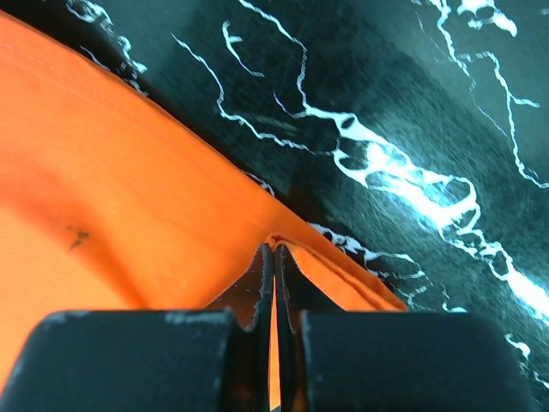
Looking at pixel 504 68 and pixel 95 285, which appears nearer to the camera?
pixel 504 68

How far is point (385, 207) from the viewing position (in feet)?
0.56

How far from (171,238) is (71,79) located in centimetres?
9.4

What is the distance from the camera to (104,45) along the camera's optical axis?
161 mm

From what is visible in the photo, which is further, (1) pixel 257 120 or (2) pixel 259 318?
(1) pixel 257 120

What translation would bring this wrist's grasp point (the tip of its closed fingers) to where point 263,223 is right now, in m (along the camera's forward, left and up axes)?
(0.031, 0.006, 0.012)

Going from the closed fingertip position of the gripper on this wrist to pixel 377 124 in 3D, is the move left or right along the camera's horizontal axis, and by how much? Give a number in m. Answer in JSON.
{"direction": "right", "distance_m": 0.048}

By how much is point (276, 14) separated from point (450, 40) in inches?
2.92

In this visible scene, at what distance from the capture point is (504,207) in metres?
0.16

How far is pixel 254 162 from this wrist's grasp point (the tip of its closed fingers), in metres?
0.05

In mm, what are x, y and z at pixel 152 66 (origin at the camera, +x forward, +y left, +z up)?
(161, 61, 69)

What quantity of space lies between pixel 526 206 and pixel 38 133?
24.8 cm

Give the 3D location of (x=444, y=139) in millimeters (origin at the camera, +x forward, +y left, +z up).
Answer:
(153, -76, 32)

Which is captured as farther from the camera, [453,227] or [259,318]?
[453,227]

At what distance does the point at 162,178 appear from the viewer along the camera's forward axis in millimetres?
180

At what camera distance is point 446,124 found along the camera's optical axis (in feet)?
0.49

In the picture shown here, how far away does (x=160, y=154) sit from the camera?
0.573ft

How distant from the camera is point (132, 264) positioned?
0.665ft

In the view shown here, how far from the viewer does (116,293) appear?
20.4 cm

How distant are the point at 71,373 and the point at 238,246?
15.8 centimetres

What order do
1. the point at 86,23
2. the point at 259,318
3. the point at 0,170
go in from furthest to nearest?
the point at 0,170 > the point at 86,23 > the point at 259,318

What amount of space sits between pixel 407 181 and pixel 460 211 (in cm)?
3.0

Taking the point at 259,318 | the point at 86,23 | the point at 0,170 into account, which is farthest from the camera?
the point at 0,170

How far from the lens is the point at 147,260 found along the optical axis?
0.20 meters

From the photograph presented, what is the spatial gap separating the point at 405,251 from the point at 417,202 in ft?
0.09

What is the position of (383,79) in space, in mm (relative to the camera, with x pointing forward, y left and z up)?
(148, -47, 58)

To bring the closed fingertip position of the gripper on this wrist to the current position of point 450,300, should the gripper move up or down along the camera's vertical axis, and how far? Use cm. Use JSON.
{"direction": "down", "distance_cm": 3.1}
